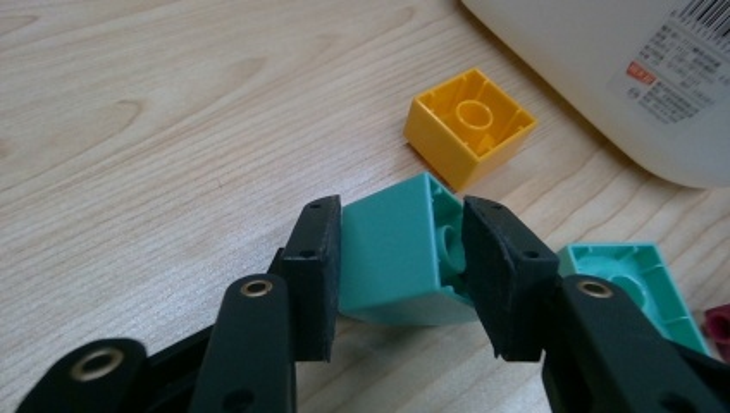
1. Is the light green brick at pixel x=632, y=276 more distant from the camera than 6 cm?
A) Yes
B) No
A
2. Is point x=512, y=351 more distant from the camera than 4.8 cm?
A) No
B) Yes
B
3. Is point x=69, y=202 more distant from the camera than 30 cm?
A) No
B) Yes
A
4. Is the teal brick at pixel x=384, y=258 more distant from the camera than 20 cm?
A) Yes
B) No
B
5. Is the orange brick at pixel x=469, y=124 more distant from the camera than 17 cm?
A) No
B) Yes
A
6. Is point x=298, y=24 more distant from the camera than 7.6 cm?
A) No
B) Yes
B
